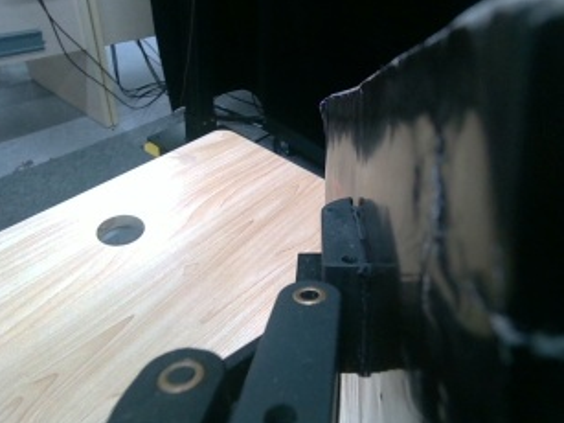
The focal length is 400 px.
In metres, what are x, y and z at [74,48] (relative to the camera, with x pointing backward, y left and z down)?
(-1.445, 0.712, -0.563)

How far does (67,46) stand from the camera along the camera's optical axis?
1.43 m

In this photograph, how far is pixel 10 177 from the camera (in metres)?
1.41

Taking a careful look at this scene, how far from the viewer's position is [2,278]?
0.41 m

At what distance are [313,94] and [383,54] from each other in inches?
13.02

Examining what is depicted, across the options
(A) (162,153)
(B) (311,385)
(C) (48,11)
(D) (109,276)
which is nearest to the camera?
(B) (311,385)

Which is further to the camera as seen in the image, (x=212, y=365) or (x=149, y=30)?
(x=149, y=30)

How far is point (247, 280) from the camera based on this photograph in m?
0.43

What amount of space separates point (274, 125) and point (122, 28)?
0.67m

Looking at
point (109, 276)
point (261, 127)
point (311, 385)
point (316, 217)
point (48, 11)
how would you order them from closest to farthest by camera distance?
point (311, 385) < point (109, 276) < point (316, 217) < point (48, 11) < point (261, 127)

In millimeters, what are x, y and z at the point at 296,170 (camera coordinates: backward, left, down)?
(-591, -23, -61)

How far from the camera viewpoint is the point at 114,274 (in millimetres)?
424

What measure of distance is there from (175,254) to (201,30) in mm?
1157

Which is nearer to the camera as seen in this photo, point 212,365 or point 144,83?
point 212,365

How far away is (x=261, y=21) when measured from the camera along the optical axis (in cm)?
147.9

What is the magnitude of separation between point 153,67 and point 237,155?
55.84 inches

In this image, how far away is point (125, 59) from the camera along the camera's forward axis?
1725mm

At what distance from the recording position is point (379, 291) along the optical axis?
0.08 metres

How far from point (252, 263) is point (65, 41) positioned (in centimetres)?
134.5

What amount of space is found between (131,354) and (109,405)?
0.145 ft

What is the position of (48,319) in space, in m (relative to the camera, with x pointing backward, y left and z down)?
(-0.382, 0.210, 0.097)

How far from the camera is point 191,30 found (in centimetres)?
136.4

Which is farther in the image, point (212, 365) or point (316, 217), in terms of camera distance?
point (316, 217)
